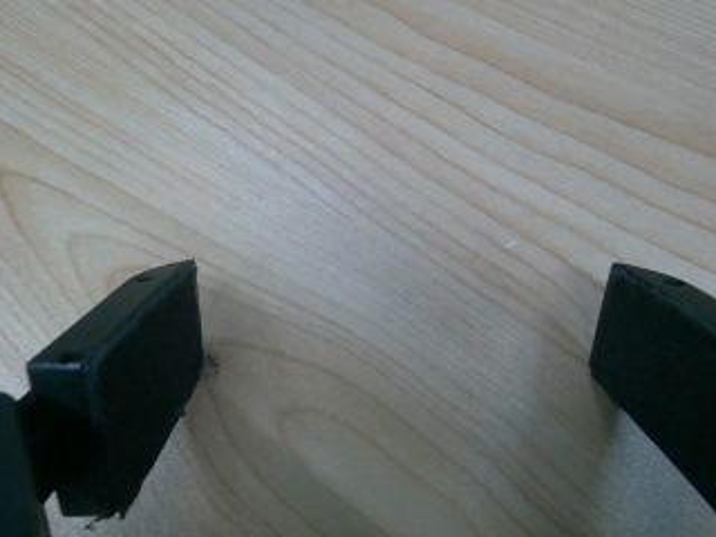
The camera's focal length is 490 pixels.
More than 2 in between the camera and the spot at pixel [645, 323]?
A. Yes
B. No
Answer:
A
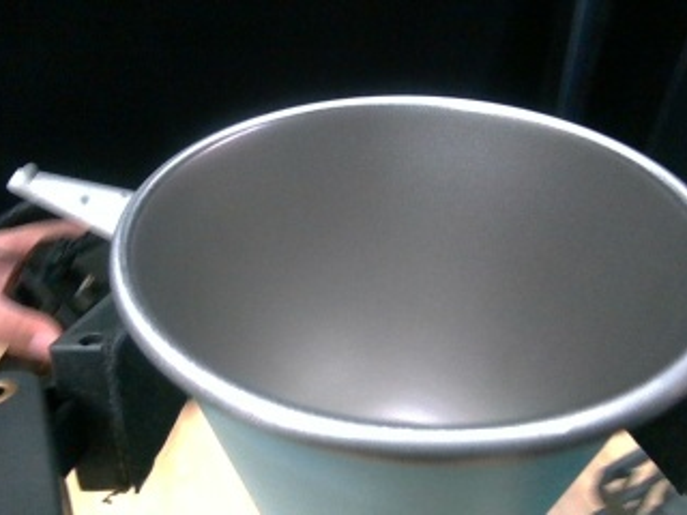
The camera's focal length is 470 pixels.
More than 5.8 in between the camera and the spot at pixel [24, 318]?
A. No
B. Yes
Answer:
B
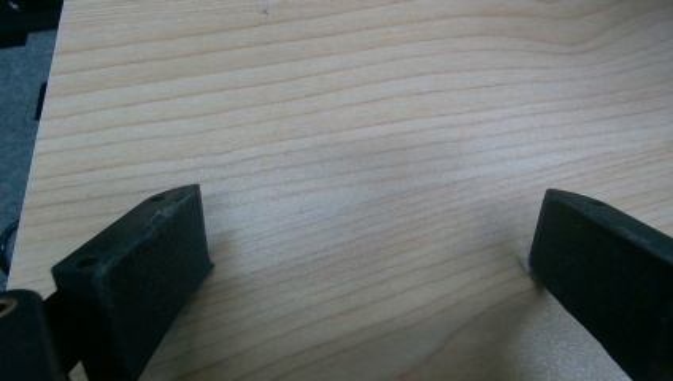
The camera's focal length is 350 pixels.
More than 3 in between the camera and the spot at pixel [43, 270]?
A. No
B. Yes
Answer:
B
